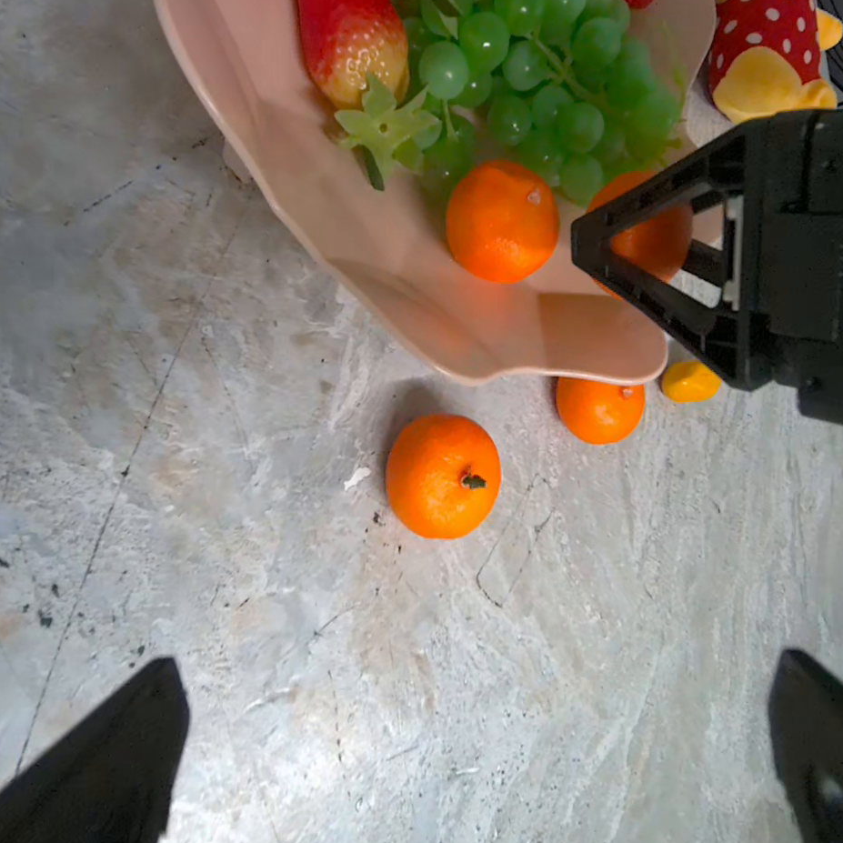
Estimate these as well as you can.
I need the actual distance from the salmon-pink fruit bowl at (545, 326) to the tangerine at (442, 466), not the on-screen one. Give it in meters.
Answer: 0.063 meters.
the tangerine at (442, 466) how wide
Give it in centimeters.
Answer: 4.1 centimeters.
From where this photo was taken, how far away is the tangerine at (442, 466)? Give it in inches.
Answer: 8.3 inches.
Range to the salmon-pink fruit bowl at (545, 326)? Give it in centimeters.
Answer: 23.3 centimeters.
